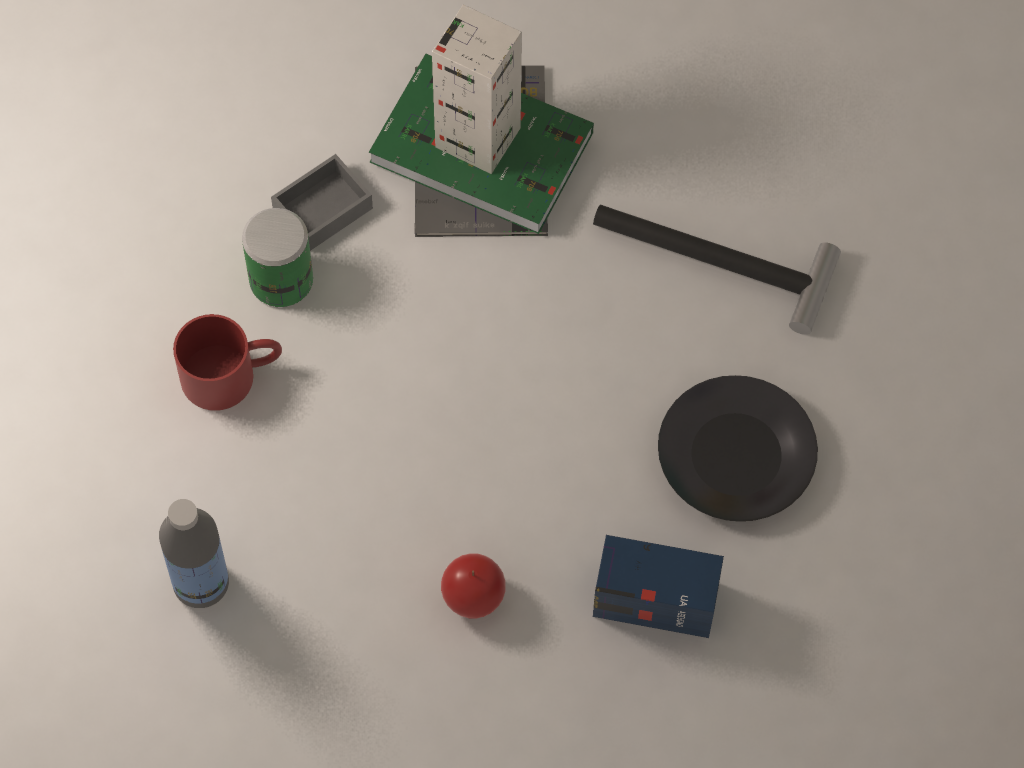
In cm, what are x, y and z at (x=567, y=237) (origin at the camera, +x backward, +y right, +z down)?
(-322.9, 6.5, -17.1)

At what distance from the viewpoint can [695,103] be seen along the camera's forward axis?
3.308m

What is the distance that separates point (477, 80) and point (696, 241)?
0.337 meters

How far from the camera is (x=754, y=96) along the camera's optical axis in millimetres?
3313

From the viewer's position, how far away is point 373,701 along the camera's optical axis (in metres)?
2.985

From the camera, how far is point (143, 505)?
3.081 metres

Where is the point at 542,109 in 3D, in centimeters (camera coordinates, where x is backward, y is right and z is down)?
(-326.3, 3.6, -32.4)

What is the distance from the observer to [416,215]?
3.229 metres

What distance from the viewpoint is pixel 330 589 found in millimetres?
3040

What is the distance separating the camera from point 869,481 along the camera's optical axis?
10.167 ft

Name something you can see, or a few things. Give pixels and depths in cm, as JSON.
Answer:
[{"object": "mug", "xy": [218, 361], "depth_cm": 315.3}, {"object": "box", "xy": [657, 586], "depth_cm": 295.7}]

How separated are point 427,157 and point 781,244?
42.5 cm

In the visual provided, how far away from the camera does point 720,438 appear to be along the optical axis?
3116mm

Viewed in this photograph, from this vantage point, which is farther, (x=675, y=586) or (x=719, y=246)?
(x=719, y=246)

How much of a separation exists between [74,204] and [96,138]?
0.300 ft

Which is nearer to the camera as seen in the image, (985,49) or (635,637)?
(635,637)

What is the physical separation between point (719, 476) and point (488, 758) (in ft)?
1.365
